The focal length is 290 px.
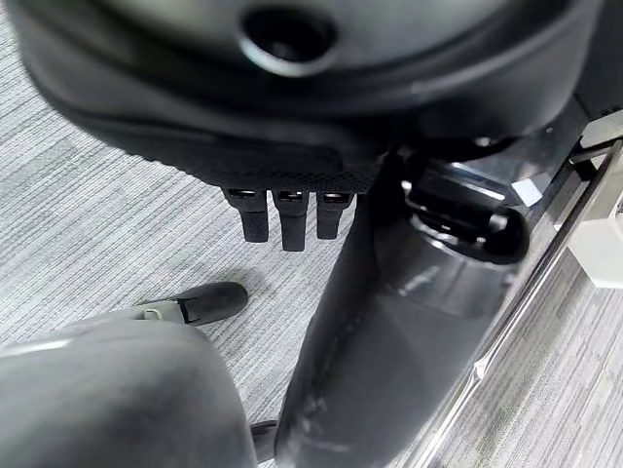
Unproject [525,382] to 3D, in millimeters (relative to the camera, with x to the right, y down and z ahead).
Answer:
(533, 367, 789)

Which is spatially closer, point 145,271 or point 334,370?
point 334,370

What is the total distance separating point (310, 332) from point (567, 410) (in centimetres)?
111.9

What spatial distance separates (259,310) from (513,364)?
68.0cm

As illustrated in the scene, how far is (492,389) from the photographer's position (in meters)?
0.754

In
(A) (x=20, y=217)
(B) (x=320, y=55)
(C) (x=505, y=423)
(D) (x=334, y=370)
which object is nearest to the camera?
(B) (x=320, y=55)

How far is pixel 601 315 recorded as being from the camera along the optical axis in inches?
35.73

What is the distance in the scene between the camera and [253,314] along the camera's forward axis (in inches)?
23.52

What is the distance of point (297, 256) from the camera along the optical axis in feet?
2.076

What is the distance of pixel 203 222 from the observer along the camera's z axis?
0.579 metres

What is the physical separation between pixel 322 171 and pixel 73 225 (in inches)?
24.60

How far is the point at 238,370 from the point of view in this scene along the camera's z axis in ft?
1.910

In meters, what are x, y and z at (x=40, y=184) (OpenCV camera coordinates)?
(-0.490, -0.104, 0.503)

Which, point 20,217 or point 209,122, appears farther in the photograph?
point 20,217

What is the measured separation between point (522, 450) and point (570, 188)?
0.733m

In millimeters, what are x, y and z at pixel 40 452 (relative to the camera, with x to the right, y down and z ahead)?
(-121, 88, 122)

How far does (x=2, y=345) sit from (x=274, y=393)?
0.468 m

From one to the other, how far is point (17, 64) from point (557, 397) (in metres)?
1.442

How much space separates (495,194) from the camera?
57 millimetres

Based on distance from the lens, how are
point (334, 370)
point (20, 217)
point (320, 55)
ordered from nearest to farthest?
point (320, 55), point (334, 370), point (20, 217)

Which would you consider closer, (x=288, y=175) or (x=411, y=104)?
(x=411, y=104)

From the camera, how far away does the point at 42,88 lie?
53mm

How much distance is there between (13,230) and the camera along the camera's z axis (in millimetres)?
488
